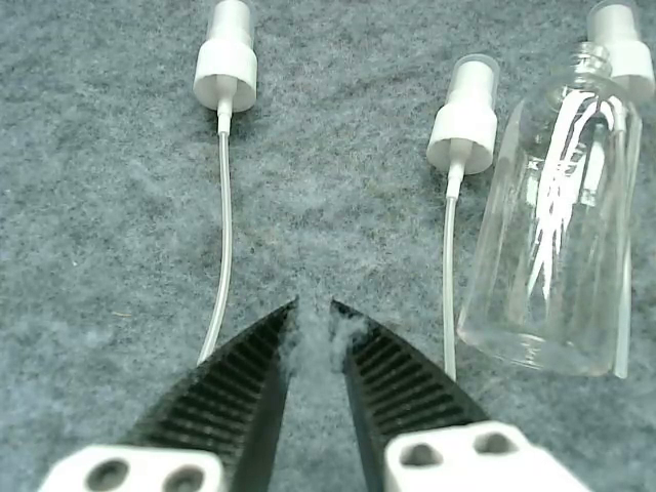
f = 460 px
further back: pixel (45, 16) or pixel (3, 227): pixel (45, 16)
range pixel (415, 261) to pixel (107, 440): 118 mm
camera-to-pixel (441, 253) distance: 168 mm
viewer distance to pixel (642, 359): 155 mm
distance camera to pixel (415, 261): 167 mm
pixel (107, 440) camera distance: 147 mm
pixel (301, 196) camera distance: 176 mm
